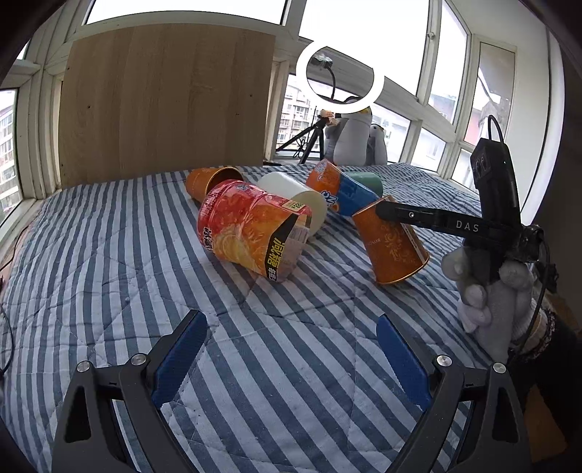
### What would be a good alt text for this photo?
Several containers lie on a striped bed in a bright room with large windows, with black gripper jaws in the foreground.

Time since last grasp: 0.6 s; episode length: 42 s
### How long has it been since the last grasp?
0.6 s

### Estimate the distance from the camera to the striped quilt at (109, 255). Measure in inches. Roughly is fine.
8 inches

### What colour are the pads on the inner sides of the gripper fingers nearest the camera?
Dark blue

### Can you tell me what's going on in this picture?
A wrist-mounted camera looks over a bed with a striped cover where several containers are lying, while another black gripper on the right reaches toward an orange-brown container.

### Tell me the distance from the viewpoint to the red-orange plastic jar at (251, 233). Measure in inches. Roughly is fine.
8 inches

